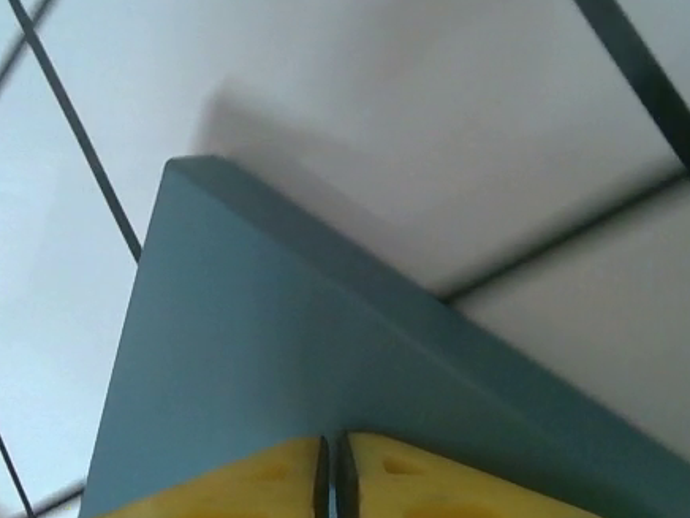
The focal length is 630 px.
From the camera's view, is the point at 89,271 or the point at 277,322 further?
the point at 89,271

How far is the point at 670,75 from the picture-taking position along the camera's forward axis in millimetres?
75

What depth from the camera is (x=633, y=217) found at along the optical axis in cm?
8.1

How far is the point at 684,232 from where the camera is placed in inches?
3.07

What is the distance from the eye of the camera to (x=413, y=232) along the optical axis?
0.098 metres

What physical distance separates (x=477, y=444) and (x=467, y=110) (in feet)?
0.151

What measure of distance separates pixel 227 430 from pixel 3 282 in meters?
0.098

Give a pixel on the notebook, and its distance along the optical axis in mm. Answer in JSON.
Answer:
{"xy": [325, 327], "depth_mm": 93}

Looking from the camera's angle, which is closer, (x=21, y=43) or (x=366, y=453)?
(x=366, y=453)

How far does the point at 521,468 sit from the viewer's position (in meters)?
0.081

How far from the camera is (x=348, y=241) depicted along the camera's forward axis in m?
0.105

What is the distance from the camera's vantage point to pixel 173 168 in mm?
104

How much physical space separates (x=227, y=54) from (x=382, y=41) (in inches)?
1.26

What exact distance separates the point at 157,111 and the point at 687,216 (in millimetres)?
96

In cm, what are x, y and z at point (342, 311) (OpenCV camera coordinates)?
(0.0, 0.8, 9.1)

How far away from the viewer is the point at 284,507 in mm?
69

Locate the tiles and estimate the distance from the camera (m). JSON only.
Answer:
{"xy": [341, 192], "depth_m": 0.104}

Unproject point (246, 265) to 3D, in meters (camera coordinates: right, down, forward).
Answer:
(-0.016, 0.001, 0.099)

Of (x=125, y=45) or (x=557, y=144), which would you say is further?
(x=125, y=45)
